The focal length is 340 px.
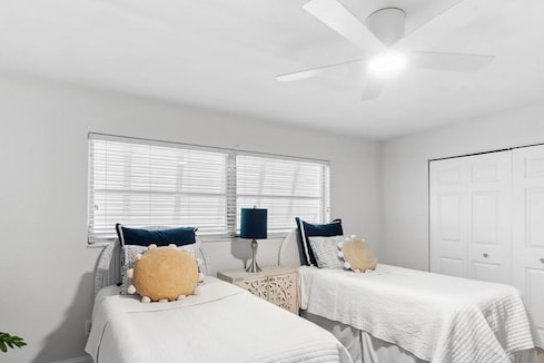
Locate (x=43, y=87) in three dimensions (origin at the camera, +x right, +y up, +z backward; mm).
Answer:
(-1751, 717, -2727)

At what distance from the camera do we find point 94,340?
6.64 ft

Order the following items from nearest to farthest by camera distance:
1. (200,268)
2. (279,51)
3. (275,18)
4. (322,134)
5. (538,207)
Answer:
(275,18)
(279,51)
(200,268)
(538,207)
(322,134)

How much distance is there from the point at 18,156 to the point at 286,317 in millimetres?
2300

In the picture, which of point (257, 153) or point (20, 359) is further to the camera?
point (257, 153)

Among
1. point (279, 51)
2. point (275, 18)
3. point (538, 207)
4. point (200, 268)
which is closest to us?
point (275, 18)

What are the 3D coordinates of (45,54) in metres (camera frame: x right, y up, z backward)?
(-1.47, 0.82, -2.31)

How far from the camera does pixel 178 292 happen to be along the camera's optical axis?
2.22 meters

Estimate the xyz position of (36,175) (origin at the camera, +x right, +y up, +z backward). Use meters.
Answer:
(-1.78, 0.04, -2.66)

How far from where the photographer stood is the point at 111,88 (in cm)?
290

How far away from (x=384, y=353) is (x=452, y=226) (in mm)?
1979

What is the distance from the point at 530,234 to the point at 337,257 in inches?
72.5

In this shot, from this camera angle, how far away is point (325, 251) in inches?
136

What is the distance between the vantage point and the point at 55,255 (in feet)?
8.79

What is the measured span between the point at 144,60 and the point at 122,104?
0.77 metres

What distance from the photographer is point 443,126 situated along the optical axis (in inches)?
158

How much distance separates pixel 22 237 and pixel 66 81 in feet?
4.04

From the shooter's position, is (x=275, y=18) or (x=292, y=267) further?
(x=292, y=267)

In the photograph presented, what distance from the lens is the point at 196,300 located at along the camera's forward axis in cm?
219

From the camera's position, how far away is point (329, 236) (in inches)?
146

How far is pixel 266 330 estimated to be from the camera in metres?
1.65

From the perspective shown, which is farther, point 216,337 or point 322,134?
point 322,134

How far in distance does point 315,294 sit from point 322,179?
1548mm
